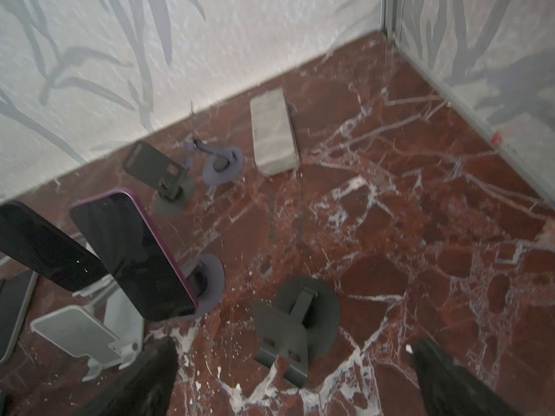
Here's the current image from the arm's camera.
Measured only along the gripper's pointing direction, how far away from the fingertips is the purple-cased phone at (x=134, y=252), in cm? Leave out the unit.
=> 13.4
Please say distance from gripper finger tip until the black phone at (x=33, y=248). I need it in cm. Leave out the unit.
=> 41.5
Would you say the purple phone stand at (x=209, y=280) is less than 49 cm from the gripper's fingertips? Answer yes or no.
=> Yes
